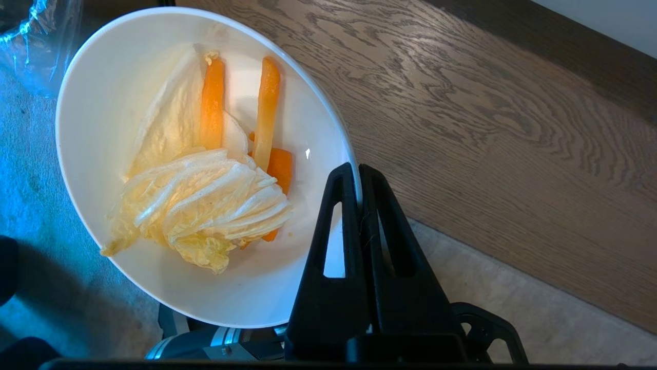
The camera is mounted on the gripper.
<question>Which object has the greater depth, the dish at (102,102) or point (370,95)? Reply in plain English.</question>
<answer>Looks like point (370,95).</answer>
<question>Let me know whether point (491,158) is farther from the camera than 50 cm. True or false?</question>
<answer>true</answer>
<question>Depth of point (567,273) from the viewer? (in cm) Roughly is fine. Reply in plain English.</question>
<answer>Maybe 80 cm.</answer>
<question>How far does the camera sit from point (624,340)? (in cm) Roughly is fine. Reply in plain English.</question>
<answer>I'd estimate 83 cm.</answer>
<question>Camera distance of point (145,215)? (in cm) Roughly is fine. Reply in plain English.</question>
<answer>It's roughly 14 cm from the lens.</answer>
